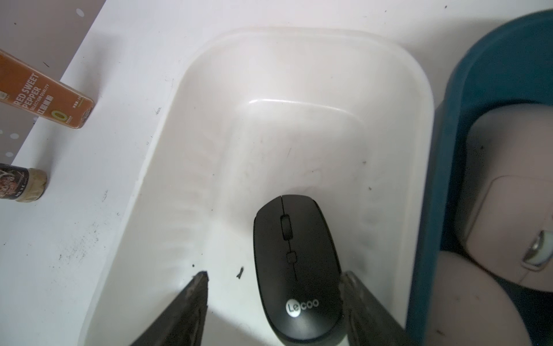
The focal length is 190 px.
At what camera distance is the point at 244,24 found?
0.748 feet

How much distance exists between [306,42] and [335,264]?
0.143 meters

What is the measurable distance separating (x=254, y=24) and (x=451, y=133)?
22.2 centimetres

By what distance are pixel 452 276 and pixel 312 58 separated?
0.518 feet

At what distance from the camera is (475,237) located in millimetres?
115

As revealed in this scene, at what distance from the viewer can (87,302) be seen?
194mm

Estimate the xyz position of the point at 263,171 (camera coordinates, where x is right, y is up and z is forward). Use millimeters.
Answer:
(-10, 0, 177)

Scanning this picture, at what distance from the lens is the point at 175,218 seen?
171 mm

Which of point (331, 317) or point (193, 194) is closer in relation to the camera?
point (331, 317)

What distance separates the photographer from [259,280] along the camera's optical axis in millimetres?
135

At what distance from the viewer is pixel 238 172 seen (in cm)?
18.3

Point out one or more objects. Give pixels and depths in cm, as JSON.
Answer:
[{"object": "white bin", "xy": [299, 74], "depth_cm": 16.3}]

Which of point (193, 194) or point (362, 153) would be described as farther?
point (193, 194)

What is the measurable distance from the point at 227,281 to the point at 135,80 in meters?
0.256

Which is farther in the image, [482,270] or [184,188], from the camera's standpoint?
[184,188]

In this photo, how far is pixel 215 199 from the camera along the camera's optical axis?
18.3 cm

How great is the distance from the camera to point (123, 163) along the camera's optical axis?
0.223m

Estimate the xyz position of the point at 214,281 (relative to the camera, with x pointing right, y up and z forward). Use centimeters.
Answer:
(-5.2, -8.9, 16.6)
